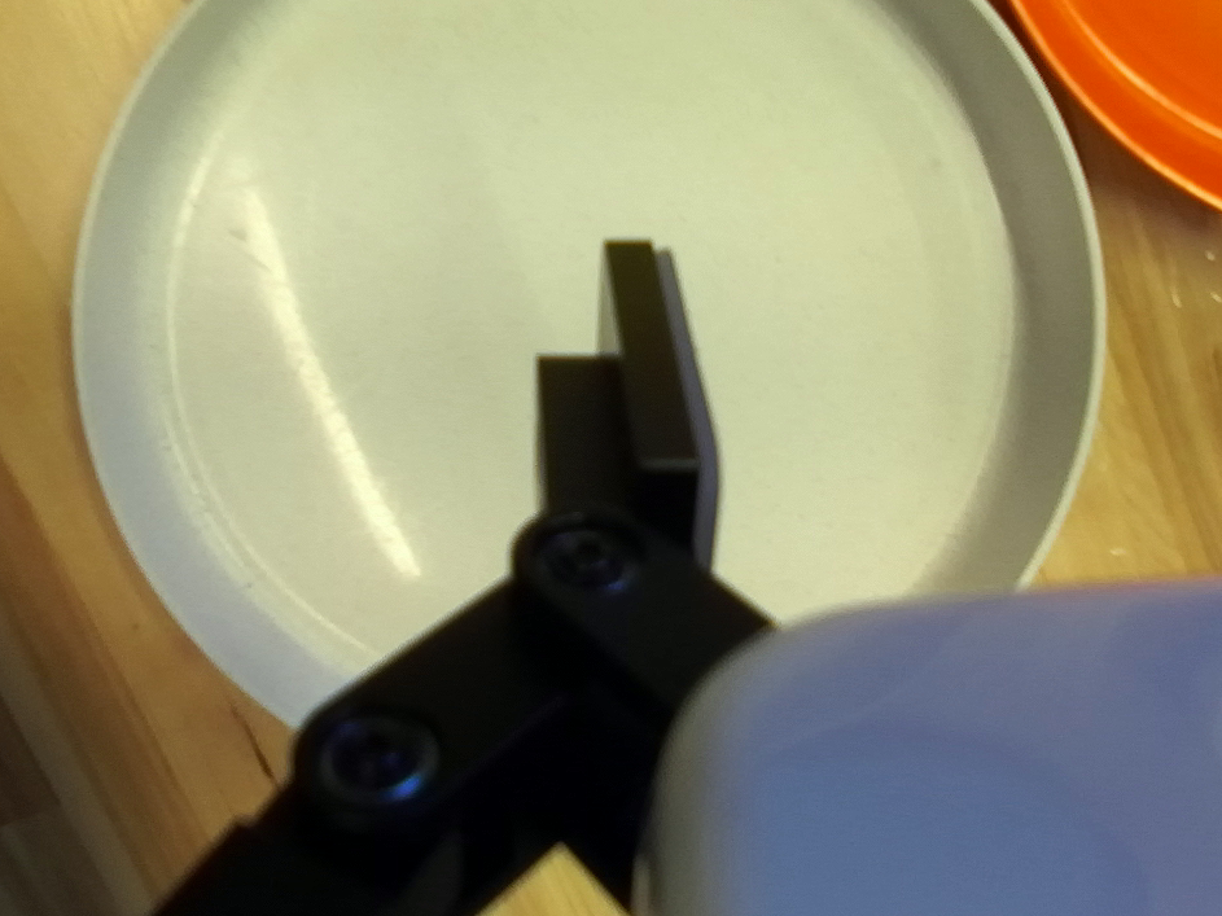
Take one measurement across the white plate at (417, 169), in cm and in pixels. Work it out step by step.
Actual span ~ 24.5 cm
Edge pixels: (72, 335), (1072, 147)
Apparent span = sqrt((1072 - 72)**2 + (335 - 147)**2) = 1018 px
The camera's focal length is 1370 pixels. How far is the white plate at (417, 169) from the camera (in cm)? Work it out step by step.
Distance = focal length * actual span / apparent span = 1370 * 24.5 / 1018 = 33.0 cm
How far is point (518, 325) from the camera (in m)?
0.356
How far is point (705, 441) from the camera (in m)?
0.112
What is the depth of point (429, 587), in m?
0.373
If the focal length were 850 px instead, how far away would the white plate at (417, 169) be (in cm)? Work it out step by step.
Distance = focal length * actual span / apparent span = 850 * 24.5 / 1018 = 20.5 cm
